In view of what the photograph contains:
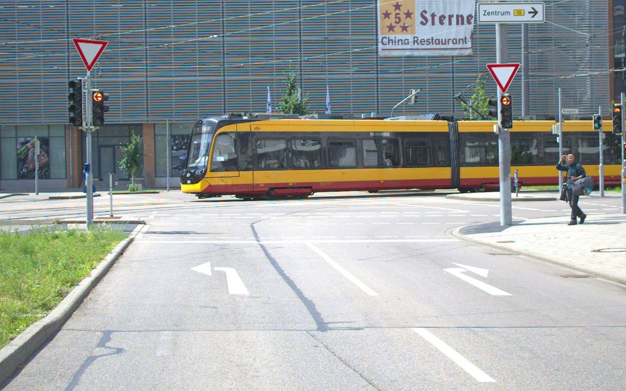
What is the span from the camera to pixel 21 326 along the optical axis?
10.4 metres

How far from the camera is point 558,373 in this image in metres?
9.04

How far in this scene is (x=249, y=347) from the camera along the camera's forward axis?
33.4ft

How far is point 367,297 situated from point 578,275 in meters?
4.38

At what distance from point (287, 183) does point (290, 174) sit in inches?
16.2

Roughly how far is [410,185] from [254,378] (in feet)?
145

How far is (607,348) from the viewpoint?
409 inches

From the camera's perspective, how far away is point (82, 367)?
912 cm

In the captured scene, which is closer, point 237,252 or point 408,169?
point 237,252

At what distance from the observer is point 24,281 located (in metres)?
14.5

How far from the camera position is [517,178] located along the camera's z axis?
54835 mm

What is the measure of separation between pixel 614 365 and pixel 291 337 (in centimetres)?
302

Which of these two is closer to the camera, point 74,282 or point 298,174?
point 74,282

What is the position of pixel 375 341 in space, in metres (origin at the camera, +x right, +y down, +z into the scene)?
(0.56, 1.30, 10.68)

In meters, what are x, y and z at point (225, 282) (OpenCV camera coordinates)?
(-1.16, 1.15, 15.79)

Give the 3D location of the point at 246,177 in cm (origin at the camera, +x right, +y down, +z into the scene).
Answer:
(-270, -70, 4811)

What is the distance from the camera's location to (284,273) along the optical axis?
57.0 ft

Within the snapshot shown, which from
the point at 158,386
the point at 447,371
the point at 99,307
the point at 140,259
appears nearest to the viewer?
the point at 158,386

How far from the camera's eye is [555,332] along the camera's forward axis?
1142 cm

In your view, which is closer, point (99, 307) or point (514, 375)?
point (514, 375)

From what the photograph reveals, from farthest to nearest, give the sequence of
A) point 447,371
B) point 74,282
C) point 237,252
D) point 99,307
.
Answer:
1. point 237,252
2. point 74,282
3. point 99,307
4. point 447,371

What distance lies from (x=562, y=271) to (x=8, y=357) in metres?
10.9

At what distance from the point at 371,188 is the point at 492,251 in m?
29.9
